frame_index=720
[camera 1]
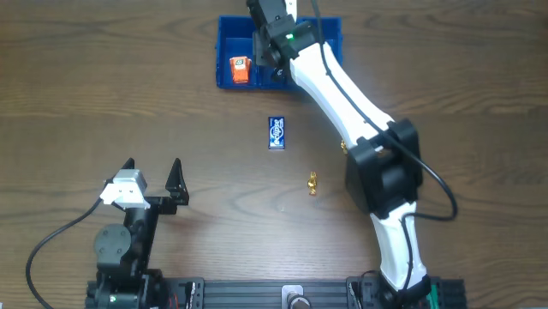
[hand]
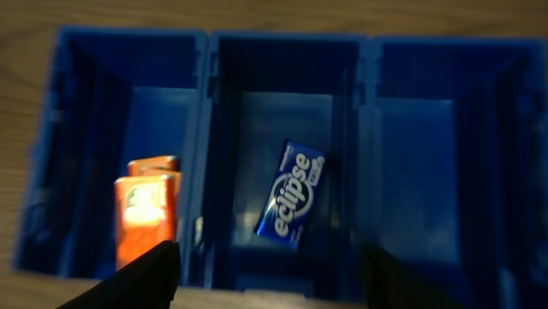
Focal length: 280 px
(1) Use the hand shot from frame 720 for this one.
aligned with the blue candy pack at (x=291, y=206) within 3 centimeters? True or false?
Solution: False.
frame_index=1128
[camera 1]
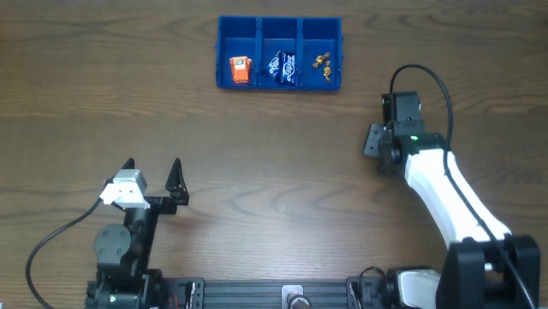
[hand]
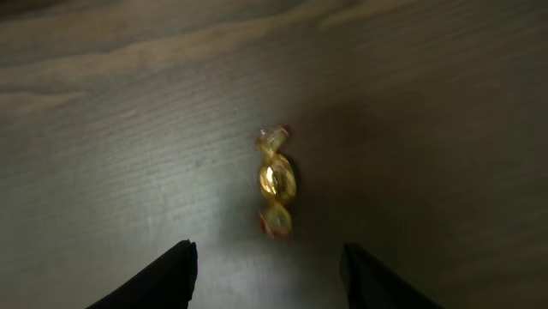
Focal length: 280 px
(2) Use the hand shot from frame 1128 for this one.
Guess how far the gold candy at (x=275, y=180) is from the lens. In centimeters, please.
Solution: 14.4 centimeters.
